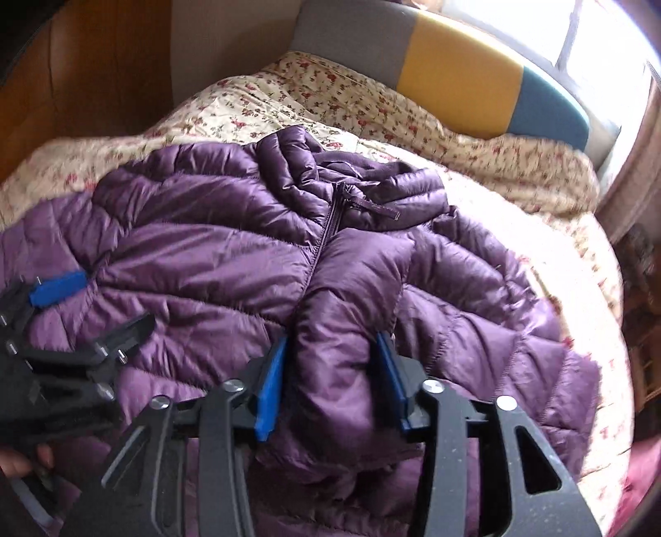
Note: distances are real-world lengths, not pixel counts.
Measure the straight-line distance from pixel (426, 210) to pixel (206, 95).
57.9cm
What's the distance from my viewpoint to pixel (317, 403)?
9.7cm
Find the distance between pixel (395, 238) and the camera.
18.0cm
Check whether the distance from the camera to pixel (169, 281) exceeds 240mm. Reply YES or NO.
NO
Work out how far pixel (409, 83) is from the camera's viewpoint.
56.5cm
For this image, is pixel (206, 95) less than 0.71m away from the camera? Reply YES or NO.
YES
